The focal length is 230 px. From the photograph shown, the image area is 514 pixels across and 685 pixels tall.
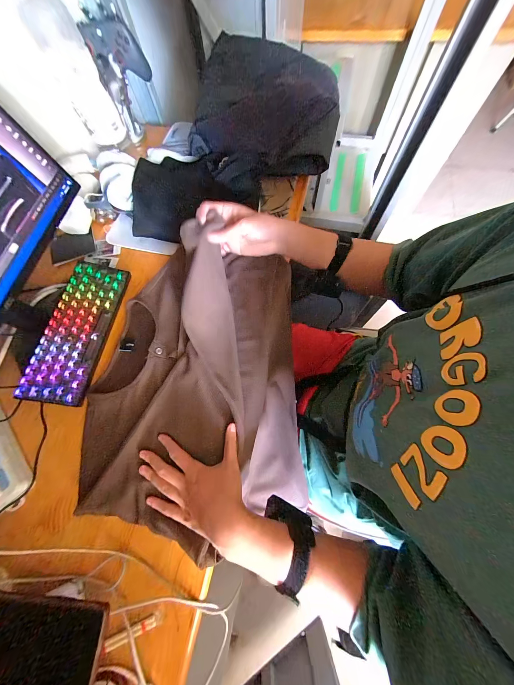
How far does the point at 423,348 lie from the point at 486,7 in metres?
0.752

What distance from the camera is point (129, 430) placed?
0.392m

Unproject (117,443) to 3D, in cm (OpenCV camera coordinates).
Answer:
(-23.5, 17.1, 38.2)

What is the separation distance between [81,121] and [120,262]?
326mm

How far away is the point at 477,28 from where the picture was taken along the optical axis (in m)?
0.475

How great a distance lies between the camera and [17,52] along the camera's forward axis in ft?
1.338

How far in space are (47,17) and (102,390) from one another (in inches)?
24.96

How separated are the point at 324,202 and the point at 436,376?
42.75 inches

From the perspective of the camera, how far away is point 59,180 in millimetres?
436

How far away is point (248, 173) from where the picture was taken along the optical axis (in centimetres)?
53.7

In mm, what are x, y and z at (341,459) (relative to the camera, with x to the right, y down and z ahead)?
(171, 236, 457)

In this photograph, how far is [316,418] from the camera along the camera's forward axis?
0.543 metres

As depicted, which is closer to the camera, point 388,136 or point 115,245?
point 115,245

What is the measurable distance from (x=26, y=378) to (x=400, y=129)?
1.716 m

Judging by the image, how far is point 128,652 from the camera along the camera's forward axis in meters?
0.305

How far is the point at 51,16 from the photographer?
379mm

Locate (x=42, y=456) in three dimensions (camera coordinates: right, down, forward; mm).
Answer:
(-354, 188, 374)

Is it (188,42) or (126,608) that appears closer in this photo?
(126,608)

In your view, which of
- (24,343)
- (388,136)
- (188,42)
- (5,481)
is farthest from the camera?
(388,136)

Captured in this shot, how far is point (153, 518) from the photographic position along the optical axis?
0.347 metres

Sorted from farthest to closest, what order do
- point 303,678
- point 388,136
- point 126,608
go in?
point 388,136 → point 303,678 → point 126,608

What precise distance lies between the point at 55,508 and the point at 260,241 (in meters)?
0.531

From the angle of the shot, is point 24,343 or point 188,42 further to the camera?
point 188,42
